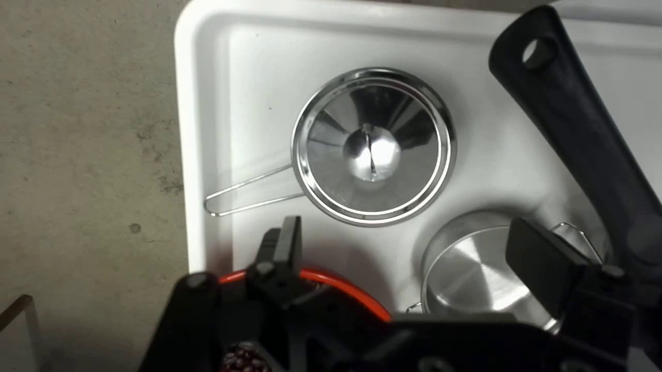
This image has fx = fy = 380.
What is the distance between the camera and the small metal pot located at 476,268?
0.27 meters

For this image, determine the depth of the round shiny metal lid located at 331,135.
0.23 meters

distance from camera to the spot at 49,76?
1.05 meters

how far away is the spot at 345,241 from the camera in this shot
0.28 meters

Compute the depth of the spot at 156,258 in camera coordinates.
1.22 meters

